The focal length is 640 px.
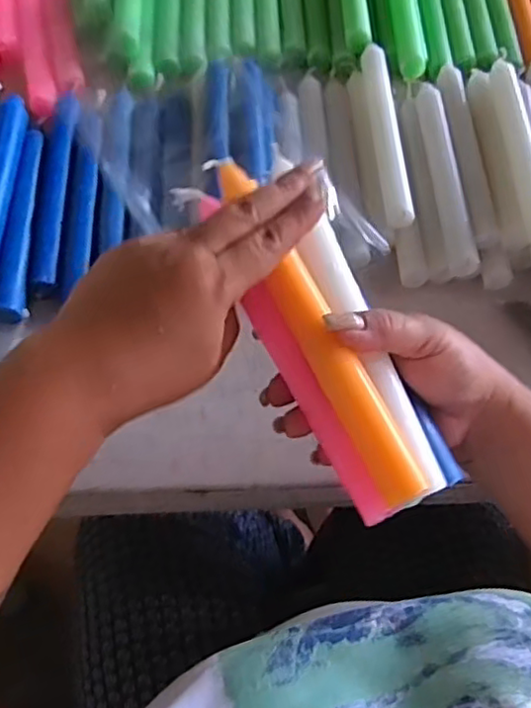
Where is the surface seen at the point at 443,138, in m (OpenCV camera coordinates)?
(0.149, -0.175, 0.544)

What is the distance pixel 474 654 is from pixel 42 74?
58.0 centimetres

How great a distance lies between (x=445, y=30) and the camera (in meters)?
0.65

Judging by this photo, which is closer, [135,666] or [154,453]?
[154,453]

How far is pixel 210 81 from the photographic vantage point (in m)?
0.59

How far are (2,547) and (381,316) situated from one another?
0.21 m

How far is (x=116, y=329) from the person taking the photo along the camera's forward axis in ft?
0.93

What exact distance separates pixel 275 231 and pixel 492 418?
0.16 metres

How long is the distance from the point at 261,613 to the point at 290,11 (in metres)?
0.56

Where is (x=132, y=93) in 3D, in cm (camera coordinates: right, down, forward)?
(-11.3, -22.2, 59.7)

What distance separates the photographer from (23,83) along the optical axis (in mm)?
600

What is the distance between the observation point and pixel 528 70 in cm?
59.7

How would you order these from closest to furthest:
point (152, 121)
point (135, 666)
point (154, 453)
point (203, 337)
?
point (203, 337)
point (154, 453)
point (135, 666)
point (152, 121)

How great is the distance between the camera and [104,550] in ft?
1.91

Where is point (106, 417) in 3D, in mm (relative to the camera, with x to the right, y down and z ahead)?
(-71, 30, 290)

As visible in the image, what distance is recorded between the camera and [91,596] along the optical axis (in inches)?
22.05

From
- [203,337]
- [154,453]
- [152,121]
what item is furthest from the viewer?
[152,121]

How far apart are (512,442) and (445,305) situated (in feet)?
0.57

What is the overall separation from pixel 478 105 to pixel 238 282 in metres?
0.38

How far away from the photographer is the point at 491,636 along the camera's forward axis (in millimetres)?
268

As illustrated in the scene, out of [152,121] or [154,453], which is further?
[152,121]

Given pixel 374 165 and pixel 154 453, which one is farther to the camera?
pixel 374 165

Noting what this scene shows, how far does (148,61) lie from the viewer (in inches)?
23.92
